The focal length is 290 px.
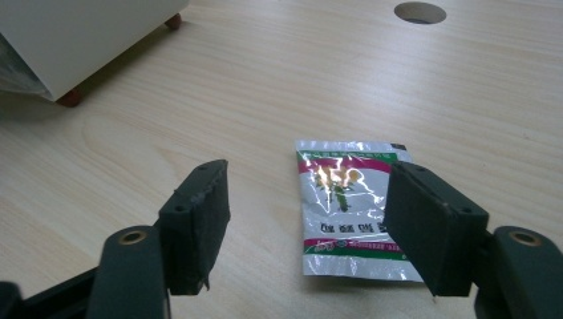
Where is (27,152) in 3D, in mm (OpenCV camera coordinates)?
(-165, -5, 186)

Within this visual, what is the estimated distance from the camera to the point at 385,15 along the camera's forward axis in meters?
0.28

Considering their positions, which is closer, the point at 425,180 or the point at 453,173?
the point at 425,180

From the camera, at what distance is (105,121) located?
0.659 feet

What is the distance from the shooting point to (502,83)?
0.21 meters

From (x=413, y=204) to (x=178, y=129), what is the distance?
158 mm

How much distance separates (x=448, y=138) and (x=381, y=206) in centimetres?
7.7

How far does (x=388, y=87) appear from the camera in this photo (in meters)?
0.21

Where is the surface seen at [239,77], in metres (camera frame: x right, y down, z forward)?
(-0.032, -0.064, 0.226)

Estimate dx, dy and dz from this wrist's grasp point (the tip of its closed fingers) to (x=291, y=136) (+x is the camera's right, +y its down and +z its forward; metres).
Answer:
(-0.002, -0.021, 0.074)

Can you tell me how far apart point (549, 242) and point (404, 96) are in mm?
161

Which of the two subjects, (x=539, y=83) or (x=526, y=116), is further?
(x=539, y=83)

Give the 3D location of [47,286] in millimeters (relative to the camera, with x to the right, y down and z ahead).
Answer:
(-109, 59, 134)

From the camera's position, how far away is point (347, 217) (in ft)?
0.47

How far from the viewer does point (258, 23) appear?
279 millimetres

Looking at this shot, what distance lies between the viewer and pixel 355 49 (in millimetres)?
246

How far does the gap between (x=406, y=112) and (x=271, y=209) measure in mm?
117

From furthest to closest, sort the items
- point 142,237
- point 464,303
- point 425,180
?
point 464,303 > point 425,180 > point 142,237

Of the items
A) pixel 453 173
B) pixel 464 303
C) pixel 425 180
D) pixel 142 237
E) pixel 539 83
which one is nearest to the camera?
pixel 142 237

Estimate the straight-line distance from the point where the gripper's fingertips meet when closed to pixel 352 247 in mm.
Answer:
43

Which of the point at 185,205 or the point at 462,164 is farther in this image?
the point at 462,164

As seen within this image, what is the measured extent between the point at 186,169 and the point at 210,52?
12.5cm

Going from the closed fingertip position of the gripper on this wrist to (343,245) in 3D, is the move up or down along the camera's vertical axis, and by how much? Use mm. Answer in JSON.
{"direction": "down", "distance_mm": 32}

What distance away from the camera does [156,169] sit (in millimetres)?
173

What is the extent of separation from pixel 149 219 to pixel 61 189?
6.1 centimetres

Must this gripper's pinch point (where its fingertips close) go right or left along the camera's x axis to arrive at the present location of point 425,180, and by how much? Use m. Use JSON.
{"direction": "right", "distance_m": 0.033}

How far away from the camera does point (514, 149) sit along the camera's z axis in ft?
0.57
